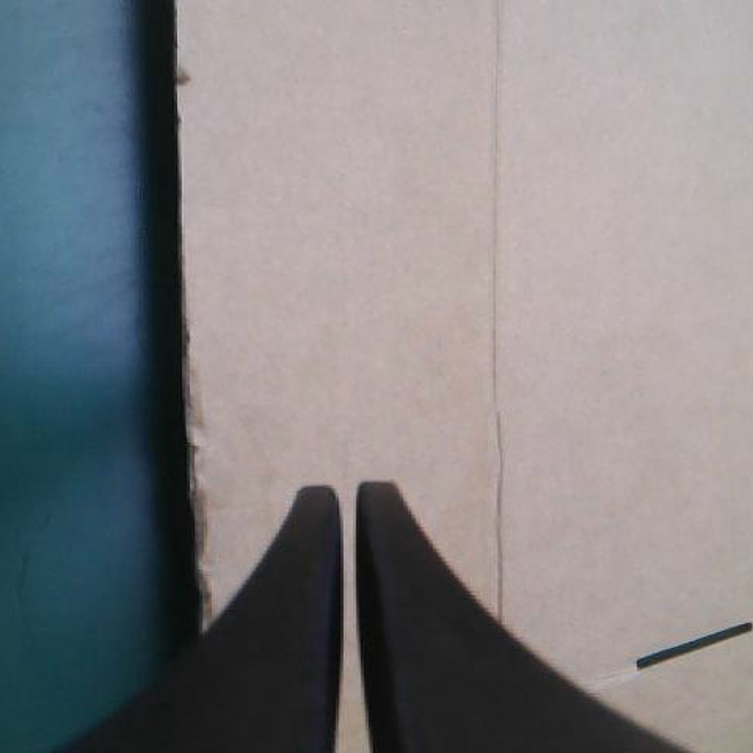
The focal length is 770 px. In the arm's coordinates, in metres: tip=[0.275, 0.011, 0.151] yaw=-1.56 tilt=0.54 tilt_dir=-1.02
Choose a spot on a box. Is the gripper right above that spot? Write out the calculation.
Box: at (504, 284)
Spot straight below the gripper: (200, 442)
Gap right in the picture ≈ 0.096 m
Gap up in the picture ≈ 0.035 m
Picture right, in the arm's axes = (cos(yaw), sin(yaw)) = (cos(-1.56), sin(-1.56)) = (0.011, -1.000)
Picture up, in the arm's axes = (-sin(yaw), cos(yaw)) = (1.000, 0.011)
Move = gap right × picture right + gap up × picture up = 0.096 × (0.011, -1.000) + 0.035 × (1.000, 0.011) = (0.036, -0.096) m
Goal = tip + move = (0.275, 0.011) + (0.036, -0.096) = (0.311, -0.085) m
Distance to move = √(0.036² + (-0.096)²) = 0.103 m
Lined up (within 0.02 m)? 0.103 ≥ 0.02, so no
